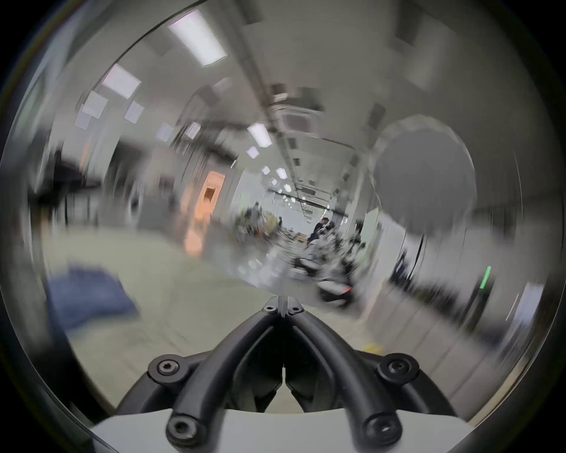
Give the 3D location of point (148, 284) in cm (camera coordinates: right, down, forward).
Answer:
(-60.4, 25.7, 55.9)

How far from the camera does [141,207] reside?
208.0 centimetres

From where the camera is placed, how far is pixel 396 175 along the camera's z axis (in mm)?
1007

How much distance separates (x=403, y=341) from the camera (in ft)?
1.76

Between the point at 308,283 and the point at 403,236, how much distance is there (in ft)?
7.24

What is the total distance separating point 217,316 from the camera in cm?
62.7

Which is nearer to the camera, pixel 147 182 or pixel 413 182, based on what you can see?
pixel 413 182

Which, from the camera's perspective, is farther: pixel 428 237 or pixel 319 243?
pixel 319 243

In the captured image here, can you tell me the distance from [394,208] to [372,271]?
253.5cm

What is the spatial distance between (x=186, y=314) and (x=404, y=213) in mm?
1488

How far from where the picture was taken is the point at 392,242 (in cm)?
270.5

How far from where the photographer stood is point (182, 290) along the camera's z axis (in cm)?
67.4

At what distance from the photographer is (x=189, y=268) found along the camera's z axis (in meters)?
0.96

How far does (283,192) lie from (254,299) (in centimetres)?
470.9

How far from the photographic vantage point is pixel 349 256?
266.4 cm

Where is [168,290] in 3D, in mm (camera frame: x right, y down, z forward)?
(-524, 289, 610)

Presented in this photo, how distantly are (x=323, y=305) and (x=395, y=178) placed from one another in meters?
2.34

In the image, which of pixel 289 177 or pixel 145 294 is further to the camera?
pixel 289 177

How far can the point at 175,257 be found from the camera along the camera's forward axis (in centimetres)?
100.2

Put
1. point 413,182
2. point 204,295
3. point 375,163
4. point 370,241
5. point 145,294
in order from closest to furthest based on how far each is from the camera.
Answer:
point 145,294 → point 204,295 → point 413,182 → point 375,163 → point 370,241

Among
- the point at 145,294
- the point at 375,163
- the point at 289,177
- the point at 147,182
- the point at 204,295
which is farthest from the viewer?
the point at 289,177

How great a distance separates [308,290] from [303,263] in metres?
1.16

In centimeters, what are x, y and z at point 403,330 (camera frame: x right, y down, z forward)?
(60.2, 51.8, 58.4)
